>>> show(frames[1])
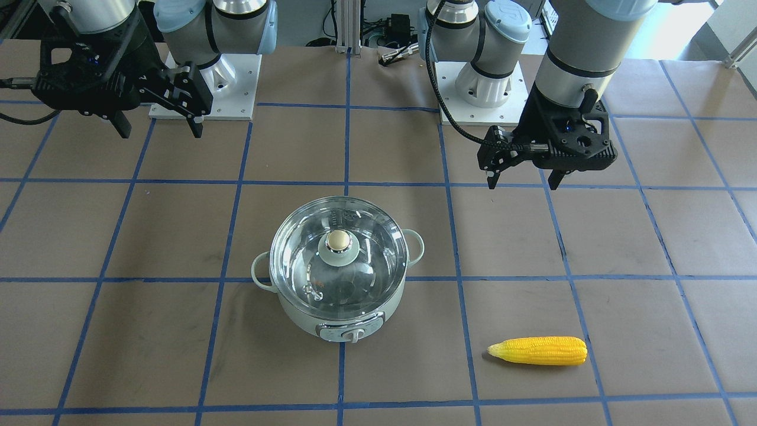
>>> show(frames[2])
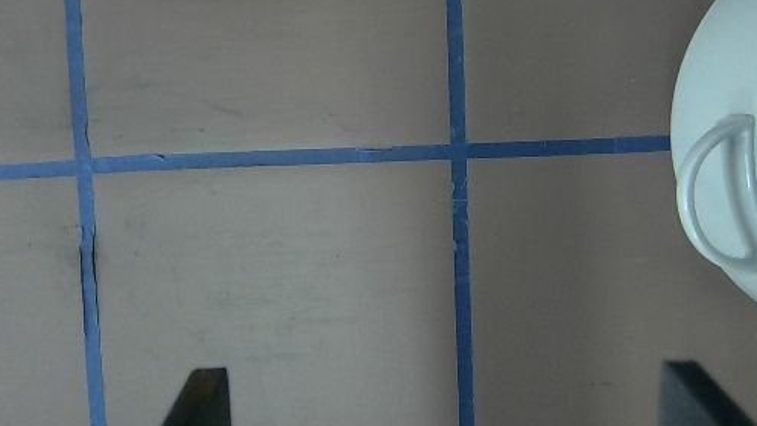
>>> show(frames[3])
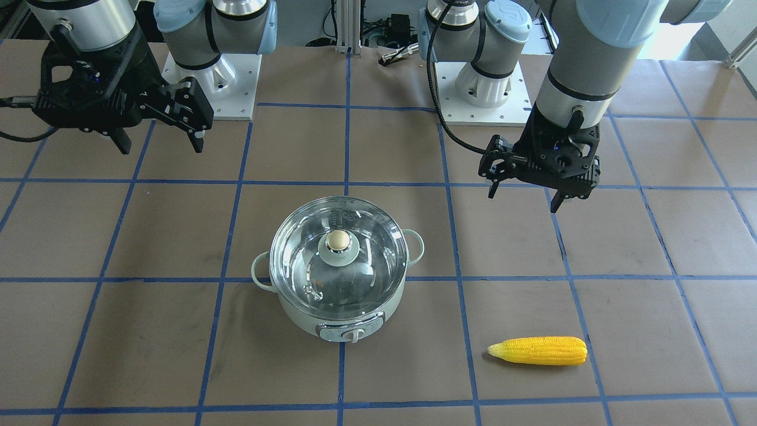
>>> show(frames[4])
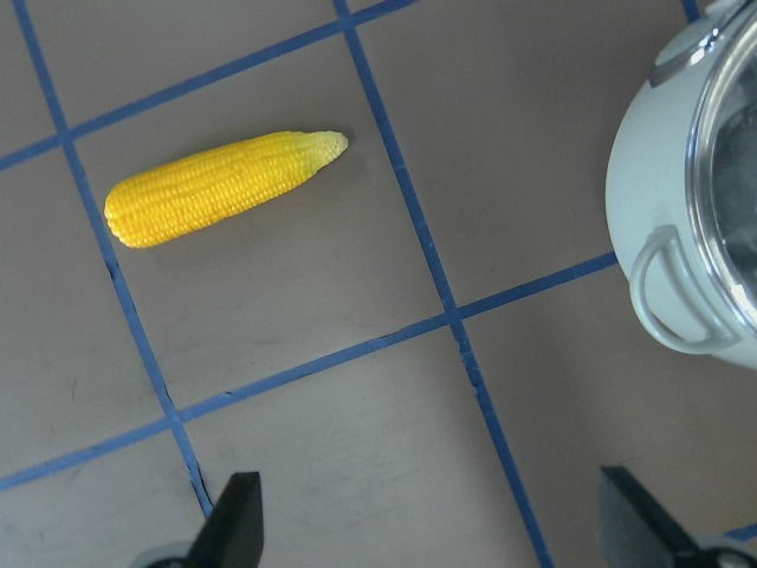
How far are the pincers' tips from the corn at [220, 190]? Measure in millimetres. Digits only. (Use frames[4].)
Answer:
288
